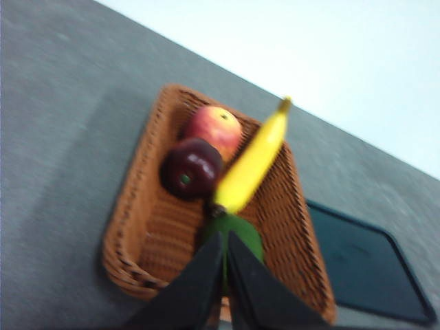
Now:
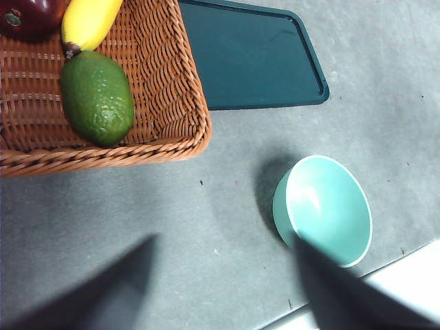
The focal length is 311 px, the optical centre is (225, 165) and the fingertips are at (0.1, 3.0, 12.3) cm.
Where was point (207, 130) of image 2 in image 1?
[332, 313]
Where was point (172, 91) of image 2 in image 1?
[292, 268]
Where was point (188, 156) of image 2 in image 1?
out of view
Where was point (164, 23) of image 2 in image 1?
[291, 209]
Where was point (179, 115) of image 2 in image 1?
[299, 292]
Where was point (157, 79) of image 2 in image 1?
[276, 254]
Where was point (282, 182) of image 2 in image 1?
out of view
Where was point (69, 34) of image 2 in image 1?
[221, 199]
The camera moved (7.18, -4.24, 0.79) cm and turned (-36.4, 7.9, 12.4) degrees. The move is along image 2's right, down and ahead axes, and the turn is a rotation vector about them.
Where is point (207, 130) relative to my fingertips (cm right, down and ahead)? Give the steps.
Same point in image 1: (332, 313)
Lens distortion: small
With the camera's turn undone = (332, 313) rotated by (36.4, -7.9, -12.4) degrees = (286, 85)
Shift in x = 286 - 207 = 79 px
Pixels from centre = 286 - 225 = 61 px
Depth = (focal length * move right - pixels from centre * move ahead) / shift = (311 * 7.18 - 61 * 0.79) / 79 = (2232.98 - 48.19) / 79 = 2184.79 / 79 = 27.7 cm
Right of the camera = (x - centre x) * depth / focal length = (207 - 225) * 27.7 / 311 = -1.6 cm
Down from the camera = (y - centre y) * depth / focal length = (130 - 165) * 27.7 / 311 = -3.1 cm
From the fingertips = (right, down, depth) - fingertips = (-1.6, -3.1, 27.7) - (0.1, 3.0, 12.3) = (-1.7, -6.1, 15.4) cm
If I closed now, would that point be between the fingertips? no
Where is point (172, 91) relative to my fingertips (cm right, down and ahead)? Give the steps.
Same point in image 1: (292, 268)
Lens distortion: small
With the camera's turn undone = (292, 268) rotated by (36.4, -7.9, -12.4) degrees = (246, 52)
Shift in x = 246 - 172 = 74 px
Pixels from centre = 246 - 225 = 21 px
Depth = (focal length * move right - pixels from centre * move ahead) / shift = (311 * 7.18 - 21 * 0.79) / 74 = (2232.98 - 16.59) / 74 = 2216.39 / 74 = 30.0 cm
Right of the camera = (x - centre x) * depth / focal length = (172 - 225) * 30.0 / 311 = -5.1 cm
Down from the camera = (y - centre y) * depth / focal length = (91 - 165) * 30.0 / 311 = -7.1 cm
From the fingertips = (right, down, depth) - fingertips = (-5.1, -7.1, 30.0) - (0.1, 3.0, 12.3) = (-5.2, -10.1, 17.7) cm
If I closed now, would that point be between the fingertips? no
